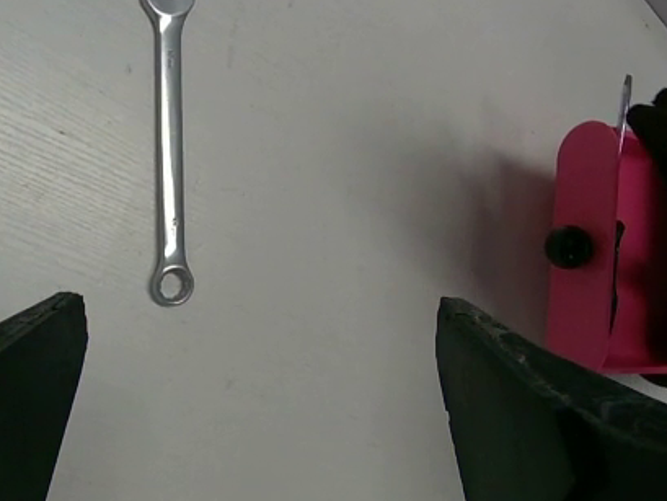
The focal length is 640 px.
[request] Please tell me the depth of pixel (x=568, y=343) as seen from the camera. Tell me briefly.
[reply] The estimated depth of pixel (x=568, y=343) from the camera is 18.0 in.
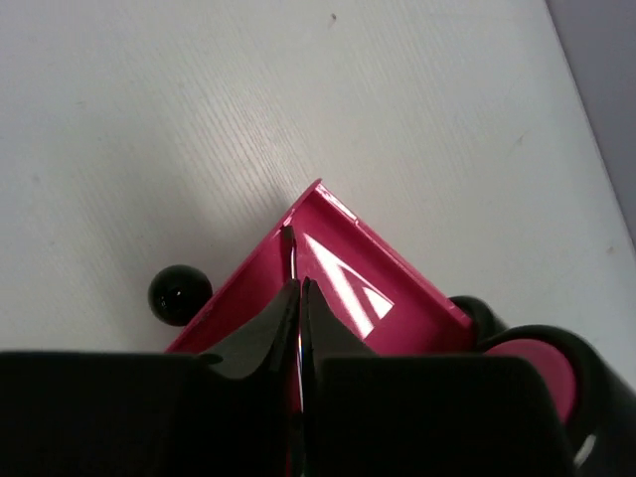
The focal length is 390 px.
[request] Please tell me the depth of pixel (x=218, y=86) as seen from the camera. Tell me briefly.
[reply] The estimated depth of pixel (x=218, y=86) from the camera is 10.1 in.
